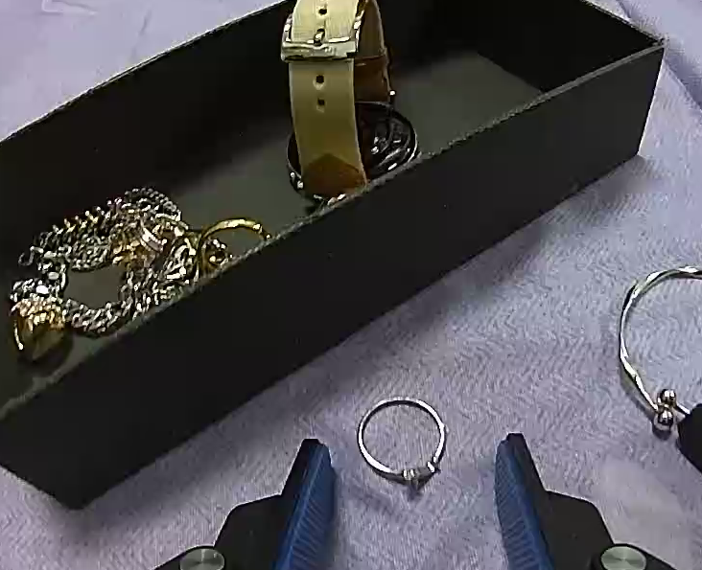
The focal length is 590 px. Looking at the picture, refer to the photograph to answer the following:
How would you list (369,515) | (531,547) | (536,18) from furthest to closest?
(536,18)
(369,515)
(531,547)

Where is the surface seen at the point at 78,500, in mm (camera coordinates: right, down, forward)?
(-64, 48, 118)

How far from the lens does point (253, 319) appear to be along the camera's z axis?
0.382 ft

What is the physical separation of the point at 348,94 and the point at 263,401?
0.250ft

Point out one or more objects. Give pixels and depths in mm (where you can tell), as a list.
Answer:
- tan-strapped watch (327,87): 137 mm
- small silver ring (405,442)
- black tray (318,290): 123 mm

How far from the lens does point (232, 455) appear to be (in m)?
0.13

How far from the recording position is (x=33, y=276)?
0.16 meters

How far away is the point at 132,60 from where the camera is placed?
23.7 centimetres

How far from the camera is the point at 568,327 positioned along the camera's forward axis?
0.14 metres

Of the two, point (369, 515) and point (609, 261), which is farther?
point (609, 261)

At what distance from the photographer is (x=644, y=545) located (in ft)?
0.33

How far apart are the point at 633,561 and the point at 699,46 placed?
0.21m

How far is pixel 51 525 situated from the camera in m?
0.12

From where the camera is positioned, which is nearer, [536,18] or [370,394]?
[370,394]

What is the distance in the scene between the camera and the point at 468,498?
11.5cm

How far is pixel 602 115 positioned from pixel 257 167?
10.5 centimetres

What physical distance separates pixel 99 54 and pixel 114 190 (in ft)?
0.37

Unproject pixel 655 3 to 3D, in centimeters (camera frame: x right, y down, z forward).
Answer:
(13.8, -13.4, 22.4)
